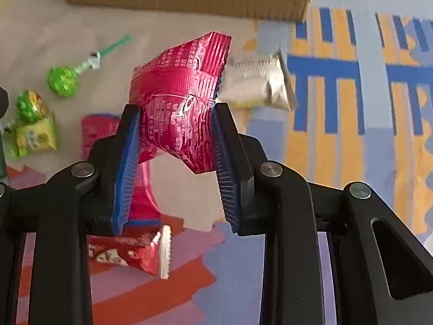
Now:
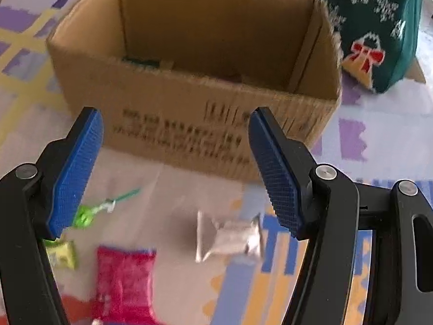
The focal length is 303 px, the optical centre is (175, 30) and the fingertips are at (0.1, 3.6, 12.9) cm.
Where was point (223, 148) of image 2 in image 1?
out of view
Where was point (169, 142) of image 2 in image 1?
out of view
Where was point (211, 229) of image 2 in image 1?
[217, 67]
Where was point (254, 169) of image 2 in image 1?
out of view
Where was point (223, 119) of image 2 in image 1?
out of view
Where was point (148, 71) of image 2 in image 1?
out of view
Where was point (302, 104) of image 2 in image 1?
out of view
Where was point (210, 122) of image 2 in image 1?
out of view
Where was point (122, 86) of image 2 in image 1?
out of view
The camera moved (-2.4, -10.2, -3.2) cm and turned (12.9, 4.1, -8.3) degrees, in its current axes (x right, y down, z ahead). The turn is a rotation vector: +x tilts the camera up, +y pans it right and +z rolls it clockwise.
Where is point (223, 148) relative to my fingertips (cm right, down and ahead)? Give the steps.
In image 1: out of view, so can't triangulate
Depth ≈ 24.3 cm
Right of the camera ≈ 4.1 cm
Down from the camera ≈ 10.1 cm
From the fingertips = (right, down, depth) − fingertips = (4.1, 10.1, 24.3) − (0.1, 3.6, 12.9) = (4.0, 6.5, 11.4) cm
Between the fingers? no
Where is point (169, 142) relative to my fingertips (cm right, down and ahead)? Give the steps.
In image 1: out of view, so can't triangulate
Depth ≈ 26.0 cm
Right of the camera ≈ -0.5 cm
Down from the camera ≈ 10.0 cm
From the fingertips = (right, down, depth) − fingertips = (-0.5, 10.0, 26.0) − (0.1, 3.6, 12.9) = (-0.6, 6.4, 13.1) cm
Between the fingers? no
